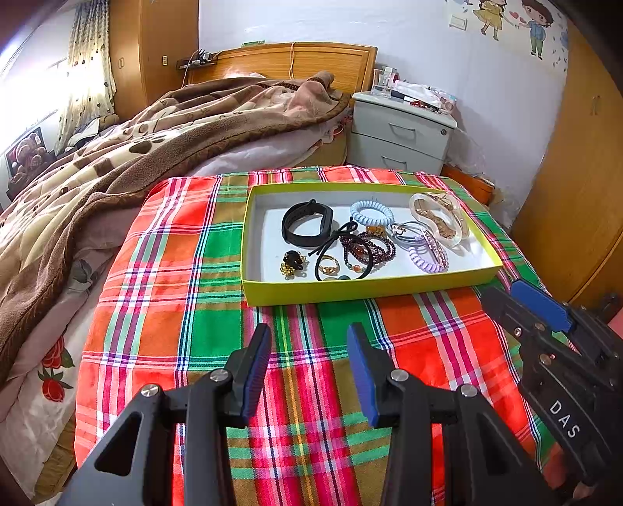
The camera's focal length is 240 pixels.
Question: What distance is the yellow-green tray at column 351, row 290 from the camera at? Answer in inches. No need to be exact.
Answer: 8

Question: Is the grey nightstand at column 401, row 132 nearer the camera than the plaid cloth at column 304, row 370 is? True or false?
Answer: false

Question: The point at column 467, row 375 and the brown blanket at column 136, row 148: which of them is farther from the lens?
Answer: brown blanket at column 136, row 148

